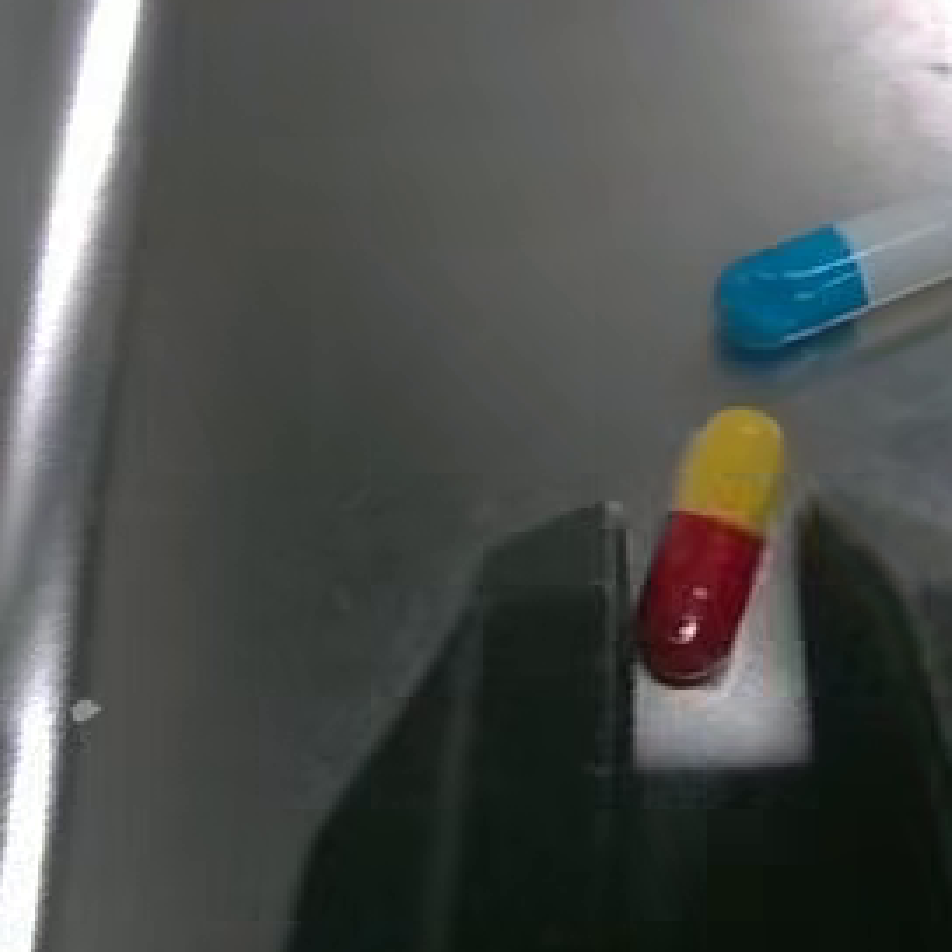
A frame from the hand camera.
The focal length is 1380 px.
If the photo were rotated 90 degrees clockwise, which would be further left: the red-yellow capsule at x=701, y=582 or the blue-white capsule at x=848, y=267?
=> the red-yellow capsule
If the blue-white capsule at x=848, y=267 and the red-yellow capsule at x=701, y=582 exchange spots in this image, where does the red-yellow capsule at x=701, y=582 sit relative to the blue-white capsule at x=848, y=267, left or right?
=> right
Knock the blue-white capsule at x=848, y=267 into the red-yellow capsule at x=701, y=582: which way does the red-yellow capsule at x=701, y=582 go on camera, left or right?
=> left
